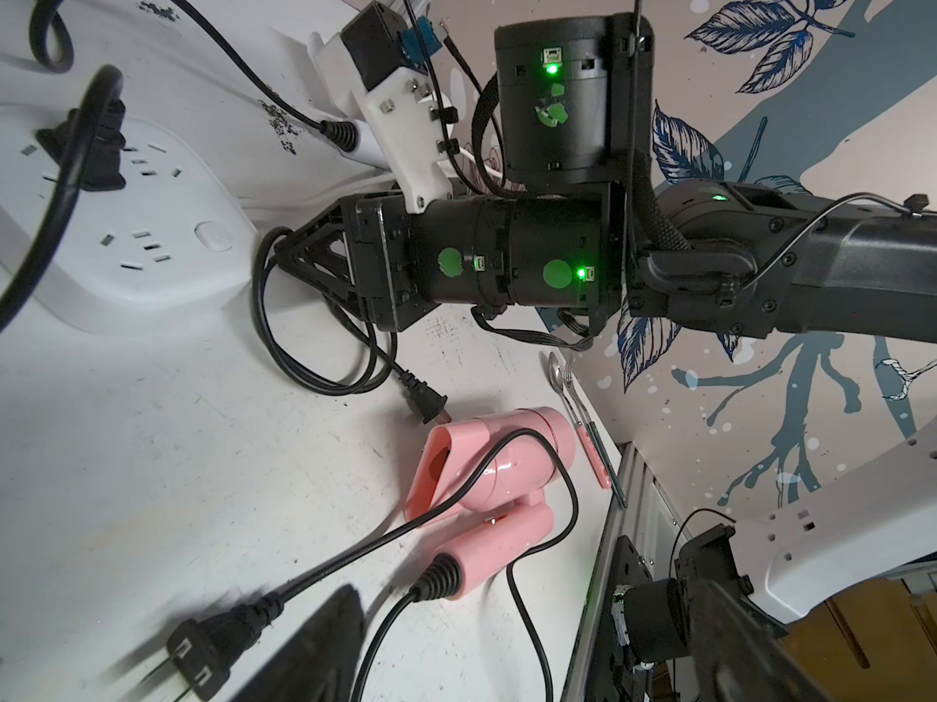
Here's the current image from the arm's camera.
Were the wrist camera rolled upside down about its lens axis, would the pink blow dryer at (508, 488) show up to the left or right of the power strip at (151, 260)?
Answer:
Left.
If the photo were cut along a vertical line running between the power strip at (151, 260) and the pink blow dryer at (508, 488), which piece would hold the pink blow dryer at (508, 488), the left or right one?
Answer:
Right.
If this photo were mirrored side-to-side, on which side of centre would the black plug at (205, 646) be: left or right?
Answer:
Right.
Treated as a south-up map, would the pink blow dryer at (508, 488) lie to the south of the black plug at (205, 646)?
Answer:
Yes.
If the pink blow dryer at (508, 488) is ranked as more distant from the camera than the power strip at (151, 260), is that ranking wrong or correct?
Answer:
Correct.
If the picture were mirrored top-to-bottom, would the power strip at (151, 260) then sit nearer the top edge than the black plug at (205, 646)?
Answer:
No.
